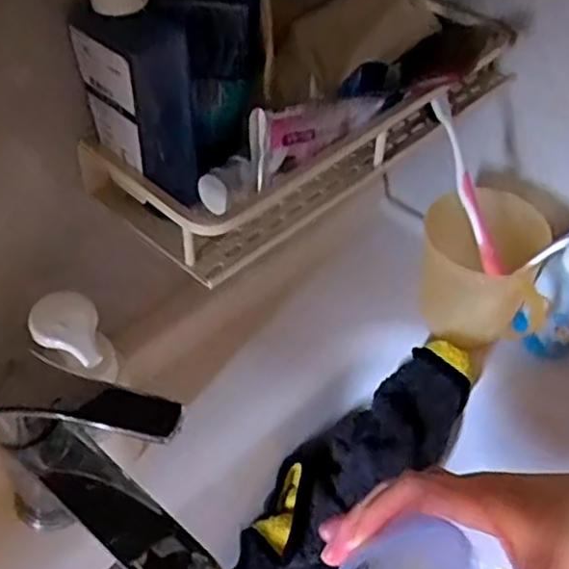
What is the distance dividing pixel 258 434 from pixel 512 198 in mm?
275

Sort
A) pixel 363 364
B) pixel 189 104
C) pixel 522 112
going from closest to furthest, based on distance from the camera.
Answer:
pixel 189 104 → pixel 522 112 → pixel 363 364

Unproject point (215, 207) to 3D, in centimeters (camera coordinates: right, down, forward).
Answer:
(-4.1, -4.6, 42.4)

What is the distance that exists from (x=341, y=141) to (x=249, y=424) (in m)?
0.266

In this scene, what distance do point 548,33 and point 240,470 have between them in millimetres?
400

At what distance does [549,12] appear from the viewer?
19.10 inches

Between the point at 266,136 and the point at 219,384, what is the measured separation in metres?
0.262

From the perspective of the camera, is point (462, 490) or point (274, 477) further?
point (274, 477)

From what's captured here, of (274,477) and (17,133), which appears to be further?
(274,477)

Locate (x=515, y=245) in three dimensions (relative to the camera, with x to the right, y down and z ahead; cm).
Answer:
(18.6, -3.1, 57.8)

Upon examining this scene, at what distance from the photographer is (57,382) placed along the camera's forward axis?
1.224 feet

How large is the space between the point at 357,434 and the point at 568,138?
0.896 ft

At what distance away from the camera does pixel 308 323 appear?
60.8 centimetres

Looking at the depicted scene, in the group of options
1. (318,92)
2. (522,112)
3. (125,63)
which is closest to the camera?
(125,63)

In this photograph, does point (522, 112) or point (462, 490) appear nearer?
point (462, 490)

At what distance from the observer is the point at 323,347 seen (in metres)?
0.603

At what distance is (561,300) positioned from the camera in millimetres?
528

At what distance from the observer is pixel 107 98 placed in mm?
380

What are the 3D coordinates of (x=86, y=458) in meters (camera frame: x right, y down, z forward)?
(-0.113, 0.099, 0.399)

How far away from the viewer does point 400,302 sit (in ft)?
2.036

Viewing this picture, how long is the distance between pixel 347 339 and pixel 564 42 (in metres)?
0.275

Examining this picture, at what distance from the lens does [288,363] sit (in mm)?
594

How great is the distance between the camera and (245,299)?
60.5 centimetres
